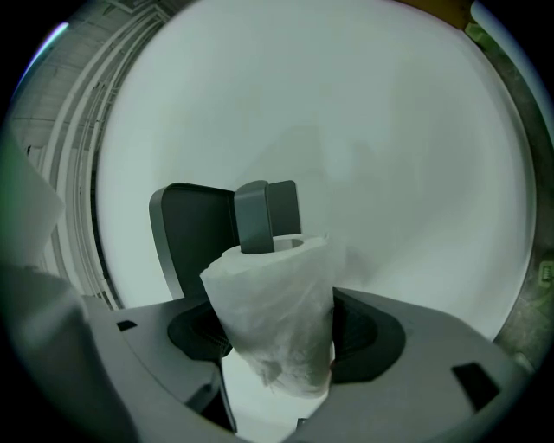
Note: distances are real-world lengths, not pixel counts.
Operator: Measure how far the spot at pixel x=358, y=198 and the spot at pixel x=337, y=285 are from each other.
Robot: 11.3 centimeters
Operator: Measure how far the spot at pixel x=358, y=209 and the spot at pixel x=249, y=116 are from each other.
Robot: 19.0 centimeters
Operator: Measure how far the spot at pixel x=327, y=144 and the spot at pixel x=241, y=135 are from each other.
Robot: 11.4 centimeters
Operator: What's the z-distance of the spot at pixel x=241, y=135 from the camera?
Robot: 15.8 centimeters
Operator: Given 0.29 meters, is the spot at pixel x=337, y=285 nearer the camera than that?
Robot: yes
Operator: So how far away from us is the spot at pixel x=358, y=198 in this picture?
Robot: 13.7 centimeters
